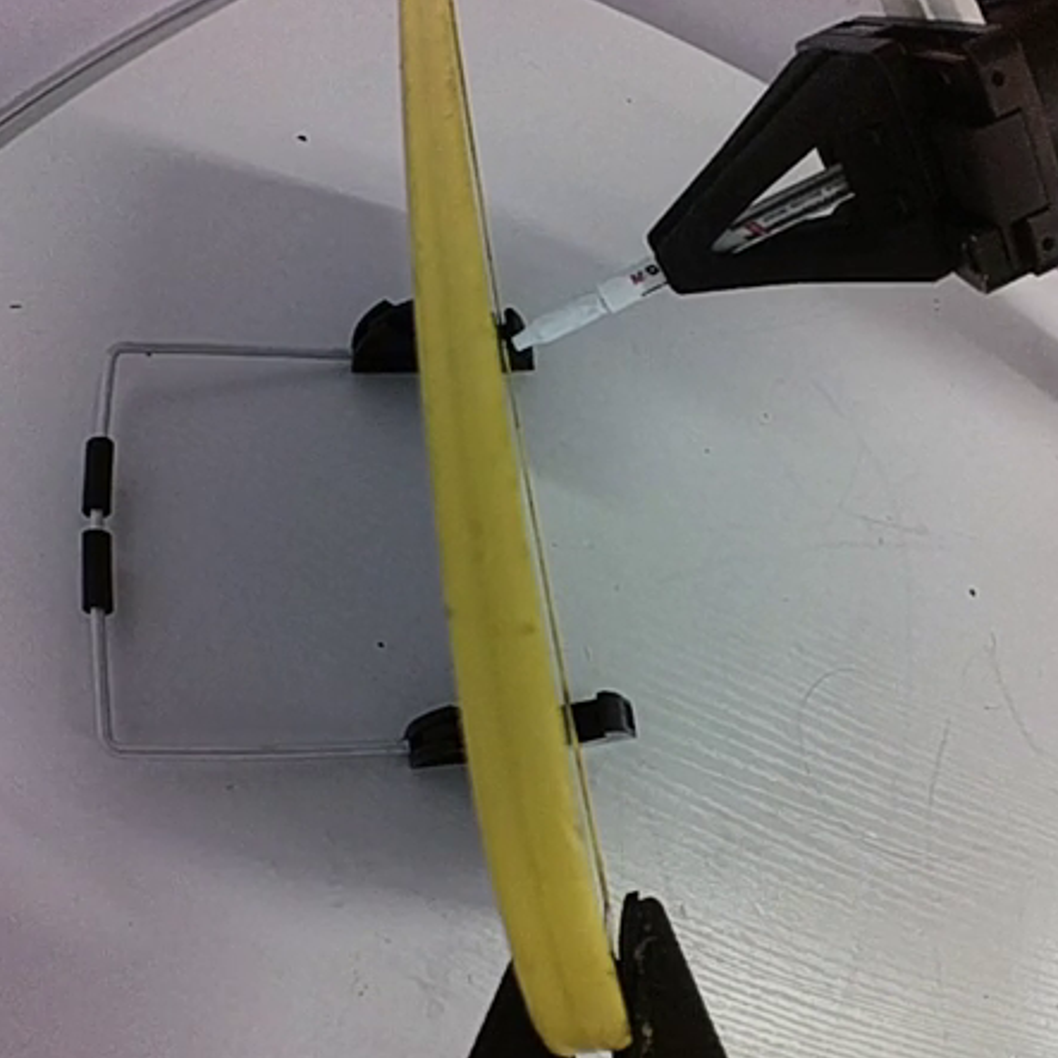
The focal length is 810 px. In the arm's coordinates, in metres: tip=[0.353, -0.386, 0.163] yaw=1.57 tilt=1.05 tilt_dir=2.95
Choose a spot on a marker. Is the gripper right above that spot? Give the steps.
Marker: at (591, 309)
Spot straight below the gripper: (447, 953)
Gap right in the image ≈ 0.013 m
Gap up in the image ≈ 0.166 m
Image right, in the arm's axes = (cos(yaw), sin(yaw)) = (cos(1.57), sin(1.57)) = (0.001, 1.000)
Image up, in the arm's axes = (-sin(yaw), cos(yaw)) = (-1.000, 0.001)
Move = gap right * image right + gap up * image up = 0.013 * (0.001, 1.000) + 0.166 * (-1.000, 0.001) = (-0.166, 0.013) m
New position = tip + move = (0.353, -0.386) + (-0.166, 0.013) = (0.187, -0.373) m
Length of the move = sqrt((-0.166)^2 + 0.013^2) = 0.167 m
Lined up (within 0.02 m)? 0.167 >= 0.02, so no
